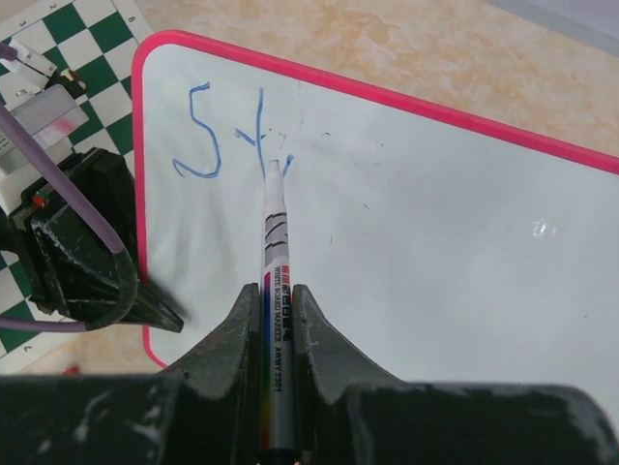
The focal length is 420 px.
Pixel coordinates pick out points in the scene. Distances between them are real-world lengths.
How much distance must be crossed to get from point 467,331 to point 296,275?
0.364 feet

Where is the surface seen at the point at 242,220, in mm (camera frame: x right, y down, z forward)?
(-40, -7, 245)

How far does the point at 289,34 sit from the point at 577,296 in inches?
14.27

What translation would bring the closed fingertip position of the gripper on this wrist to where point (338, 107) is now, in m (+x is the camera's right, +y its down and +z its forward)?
(0.023, -0.079, 0.044)

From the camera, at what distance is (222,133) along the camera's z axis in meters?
0.21

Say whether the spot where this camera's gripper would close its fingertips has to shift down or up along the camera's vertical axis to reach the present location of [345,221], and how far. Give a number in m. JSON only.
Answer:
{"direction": "up", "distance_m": 0.028}

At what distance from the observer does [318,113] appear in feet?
0.65

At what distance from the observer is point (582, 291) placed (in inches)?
8.83

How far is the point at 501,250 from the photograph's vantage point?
0.22 m

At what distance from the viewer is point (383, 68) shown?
43.4 cm

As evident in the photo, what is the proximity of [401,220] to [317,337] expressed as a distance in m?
0.14

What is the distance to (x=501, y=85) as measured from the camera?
43.2 cm

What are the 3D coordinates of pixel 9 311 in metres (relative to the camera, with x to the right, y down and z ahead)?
(-0.288, 0.076, 0.385)

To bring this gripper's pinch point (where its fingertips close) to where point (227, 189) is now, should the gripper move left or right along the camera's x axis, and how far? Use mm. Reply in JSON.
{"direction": "left", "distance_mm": 36}

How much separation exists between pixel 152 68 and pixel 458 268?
0.19 m

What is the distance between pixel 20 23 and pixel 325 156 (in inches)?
17.23

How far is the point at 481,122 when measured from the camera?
0.596ft

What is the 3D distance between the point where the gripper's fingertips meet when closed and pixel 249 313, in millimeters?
39

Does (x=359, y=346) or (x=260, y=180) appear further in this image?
(x=359, y=346)

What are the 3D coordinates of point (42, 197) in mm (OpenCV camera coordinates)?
(-157, -21, 237)

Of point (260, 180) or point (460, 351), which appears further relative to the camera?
point (460, 351)

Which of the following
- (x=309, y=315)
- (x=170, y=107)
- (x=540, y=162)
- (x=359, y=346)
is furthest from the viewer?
(x=359, y=346)

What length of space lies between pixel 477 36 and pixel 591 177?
12.53 inches

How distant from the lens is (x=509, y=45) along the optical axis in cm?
44.0

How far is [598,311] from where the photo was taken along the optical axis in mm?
229

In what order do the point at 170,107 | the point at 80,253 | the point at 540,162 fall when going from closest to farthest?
the point at 540,162 → the point at 170,107 → the point at 80,253

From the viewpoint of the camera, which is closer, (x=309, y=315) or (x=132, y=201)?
(x=309, y=315)
